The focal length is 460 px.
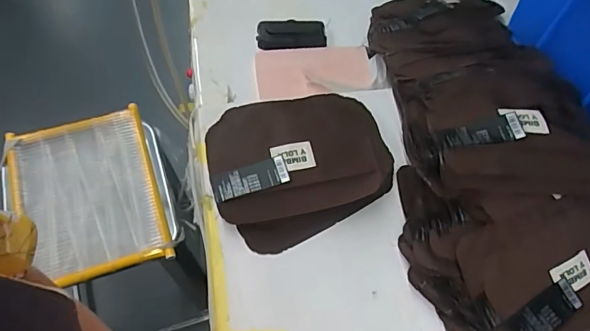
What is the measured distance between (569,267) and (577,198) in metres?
0.079

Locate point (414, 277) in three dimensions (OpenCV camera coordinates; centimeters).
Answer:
(13.7, 12.8, 52.6)

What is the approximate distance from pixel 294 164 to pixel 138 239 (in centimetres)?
37.7

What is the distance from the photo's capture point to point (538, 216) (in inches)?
20.06

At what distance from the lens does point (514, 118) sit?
517mm

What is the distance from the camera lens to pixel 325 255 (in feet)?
1.805

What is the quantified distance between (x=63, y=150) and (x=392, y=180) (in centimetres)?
61.9

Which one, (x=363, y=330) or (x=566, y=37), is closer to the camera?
(x=363, y=330)

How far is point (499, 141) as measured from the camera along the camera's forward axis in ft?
1.663

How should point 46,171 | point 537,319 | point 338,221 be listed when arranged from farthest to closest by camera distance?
point 46,171 → point 338,221 → point 537,319

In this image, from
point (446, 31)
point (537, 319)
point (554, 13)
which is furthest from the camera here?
point (446, 31)

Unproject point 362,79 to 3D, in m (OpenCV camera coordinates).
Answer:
(0.101, -0.129, 0.693)

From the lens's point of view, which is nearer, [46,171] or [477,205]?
[477,205]

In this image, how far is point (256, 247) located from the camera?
54.5cm

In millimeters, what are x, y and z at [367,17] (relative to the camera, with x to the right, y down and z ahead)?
(126, -257, 798)

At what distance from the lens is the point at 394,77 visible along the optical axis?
2.173 feet

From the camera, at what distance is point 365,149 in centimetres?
56.3

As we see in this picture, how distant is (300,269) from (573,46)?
1.671ft

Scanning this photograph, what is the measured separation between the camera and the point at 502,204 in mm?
505

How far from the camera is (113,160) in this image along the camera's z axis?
86.3cm

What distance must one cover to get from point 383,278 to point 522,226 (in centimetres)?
16.3

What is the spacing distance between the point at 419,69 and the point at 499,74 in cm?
10.7

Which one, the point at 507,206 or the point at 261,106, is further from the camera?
the point at 261,106
